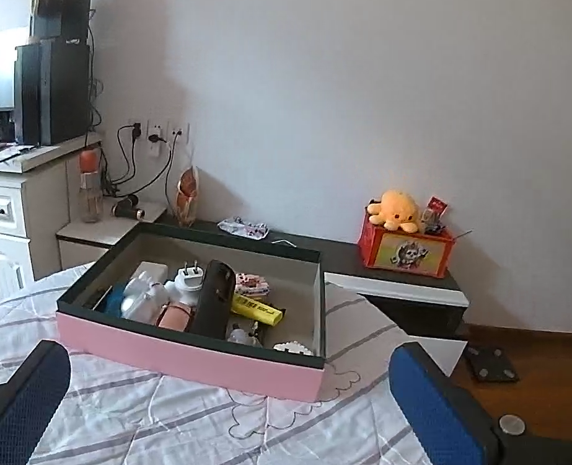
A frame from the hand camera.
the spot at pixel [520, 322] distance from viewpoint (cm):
168.1
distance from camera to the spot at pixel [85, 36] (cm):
115.7
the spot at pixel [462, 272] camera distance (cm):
158.7
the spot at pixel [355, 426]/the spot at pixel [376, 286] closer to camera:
spot at pixel [355, 426]
